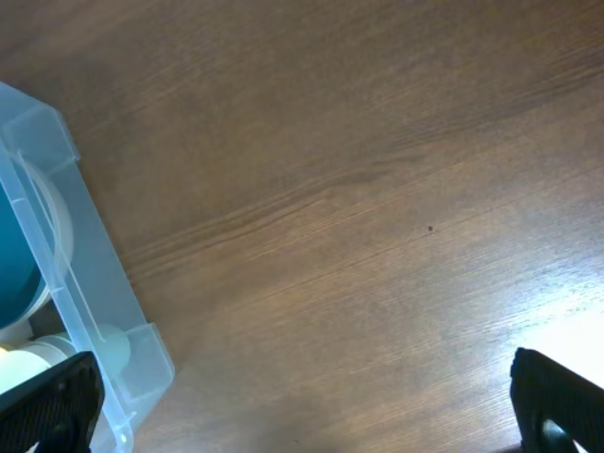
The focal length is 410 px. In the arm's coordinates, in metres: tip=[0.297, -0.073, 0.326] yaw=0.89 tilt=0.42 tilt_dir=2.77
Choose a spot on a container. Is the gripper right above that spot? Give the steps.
Container: pixel (89, 295)
Going straight down, the gripper lands at: (341, 250)
Offset right in the picture ≈ -0.230 m
Offset up in the picture ≈ -0.040 m
Picture right, in the arm's axes = (cos(yaw), sin(yaw)) = (cos(0.89), sin(0.89)) = (0.629, 0.777)
Picture up, in the arm's axes = (-sin(yaw), cos(yaw)) = (-0.777, 0.629)
Move = offset right × picture right + offset up × picture up = -0.230 × (0.629, 0.777) + (-0.040) × (-0.777, 0.629) = (-0.114, -0.204) m
Goal = tip + move = (0.297, -0.073) + (-0.114, -0.204) = (0.183, -0.277) m
Distance to move = √((-0.114)² + (-0.204)²) = 0.234 m
Lined up (within 0.02 m)? 0.234 ≥ 0.02, so no
